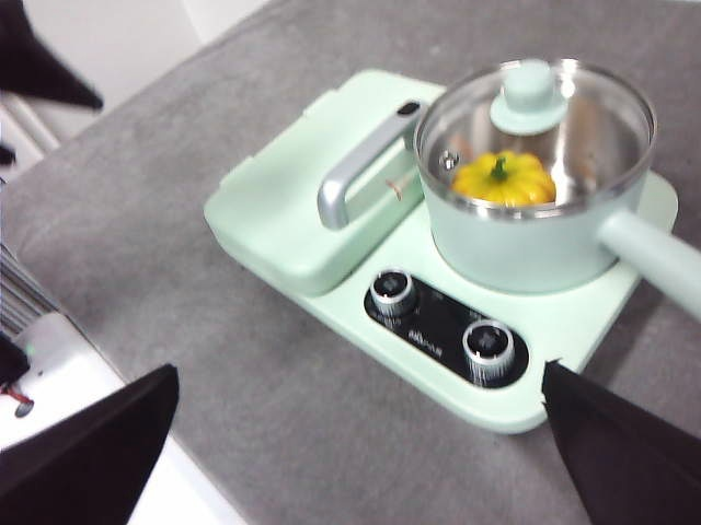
Depth of the pumpkin @ 503,181 from the viewer in cm?
=> 37.0 centimeters.
What's the distance from my viewpoint to the lid @ 529,96 in cm?
=> 31.1 centimeters.
Check which of the spot at pixel 208,32 and the spot at pixel 593,501 is farther from the camera.
=> The spot at pixel 208,32.
